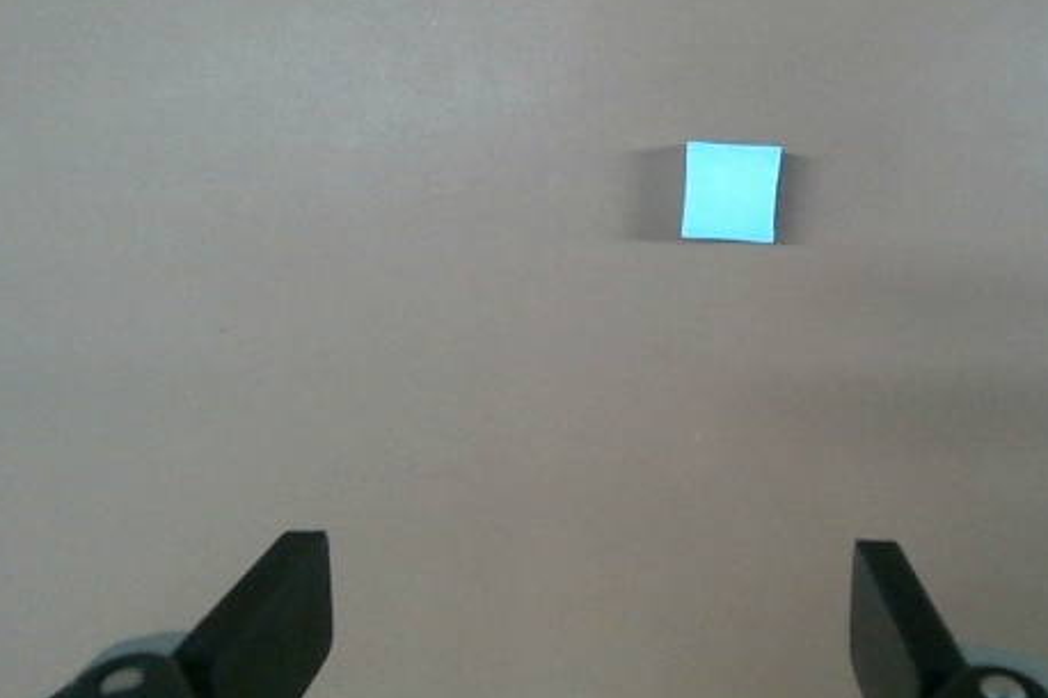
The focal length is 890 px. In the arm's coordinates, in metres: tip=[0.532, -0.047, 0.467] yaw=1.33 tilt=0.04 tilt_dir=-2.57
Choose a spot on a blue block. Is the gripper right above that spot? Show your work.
Blue block: at (728, 204)
Going straight down, the gripper lands at: (654, 301)
Gap right in the picture ≈ 0.051 m
Gap up in the picture ≈ 0.069 m
Picture right, in the arm's axes = (cos(yaw), sin(yaw)) = (cos(1.33), sin(1.33)) = (0.238, 0.971)
Picture up, in the arm's axes = (-sin(yaw), cos(yaw)) = (-0.971, 0.238)
Move = gap right · picture right + gap up · picture up = 0.051 · (0.238, 0.971) + 0.069 · (-0.971, 0.238) = (-0.055, 0.066) m
Target = tip + move = (0.532, -0.047) + (-0.055, 0.066) = (0.477, 0.019) m
Length of the move = √((-0.055)² + 0.066²) = 0.086 m
Lined up (within 0.02 m)? 0.086 ≥ 0.02, so no
